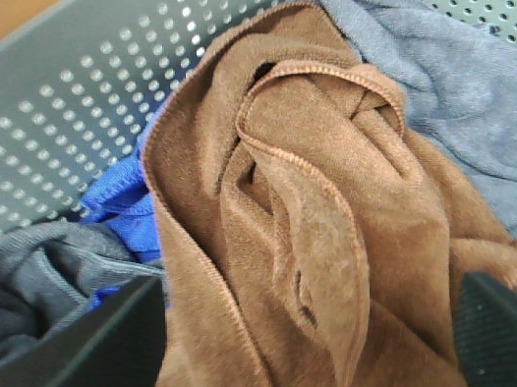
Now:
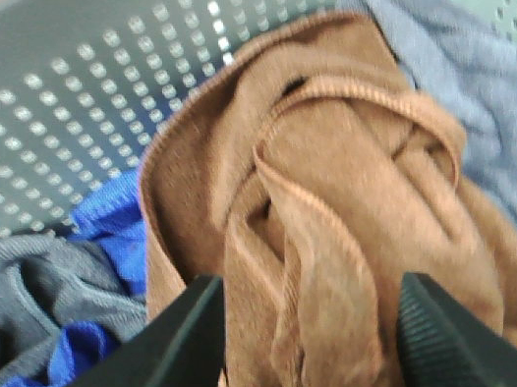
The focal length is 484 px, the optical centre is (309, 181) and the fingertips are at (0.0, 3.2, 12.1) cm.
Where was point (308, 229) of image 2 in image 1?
[292, 180]
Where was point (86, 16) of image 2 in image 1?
[87, 32]
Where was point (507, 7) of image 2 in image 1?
out of view
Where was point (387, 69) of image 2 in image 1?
[337, 46]
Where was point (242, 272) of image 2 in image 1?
[238, 227]
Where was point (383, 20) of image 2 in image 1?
[329, 5]
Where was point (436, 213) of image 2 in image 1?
[389, 158]
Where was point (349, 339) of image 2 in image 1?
[336, 255]
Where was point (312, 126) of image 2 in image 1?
[282, 101]
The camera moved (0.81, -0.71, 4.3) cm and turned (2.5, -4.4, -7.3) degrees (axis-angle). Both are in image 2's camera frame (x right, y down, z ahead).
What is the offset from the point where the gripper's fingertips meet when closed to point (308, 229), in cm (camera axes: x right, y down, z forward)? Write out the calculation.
In image 1: (292, 180)
Lens distortion: small
With the camera's turn undone = (292, 180) rotated by (-2.5, 4.4, 7.3) degrees = (328, 201)
Shift in y = 201 - 229 = -28 px
Pixels from centre = 201 - 181 = 20 px
Depth = (focal length * move down - pixels from centre * move ahead) / shift = (484 * (-0.71) - 20 * 4.3) / (-28) = (-343.64 - 86) / (-28) = -429.64 / (-28) = 15.3 cm
Right of the camera = (x - centre x) * depth / focal length = (308 - 309) * 15.3 / 484 = 0.0 cm
Down from the camera = (y - centre y) * depth / focal length = (229 - 181) * 15.3 / 484 = 1.5 cm
From the fingertips = (right, down, depth) - fingertips = (0.0, 1.5, 15.3) - (0.0, 3.2, 12.1) = (0.0, -1.7, 3.2) cm
Would closing now pinch that exact spot? no
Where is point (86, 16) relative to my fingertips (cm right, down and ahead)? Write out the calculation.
In image 1: (87, 32)
Lens distortion: small
With the camera's turn undone = (87, 32) rotated by (-2.5, 4.4, 7.3) degrees = (151, 35)
Shift in x = 151 - 86 = 65 px
Pixels from centre = 151 - 309 = -158 px
Depth = (focal length * move right - pixels from centre * move ahead) / shift = (484 * 0.81 - (-158) * 4.3) / 65 = (392.04 - (-679.4)) / 65 = 1071.44 / 65 = 16.5 cm
Right of the camera = (x - centre x) * depth / focal length = (86 - 309) * 16.5 / 484 = -7.6 cm
Down from the camera = (y - centre y) * depth / focal length = (16 - 181) * 16.5 / 484 = -5.6 cm
From the fingertips = (right, down, depth) - fingertips = (-7.6, -5.6, 16.5) - (0.0, 3.2, 12.1) = (-7.6, -8.8, 4.4) cm
Would closing now pinch that exact spot? no
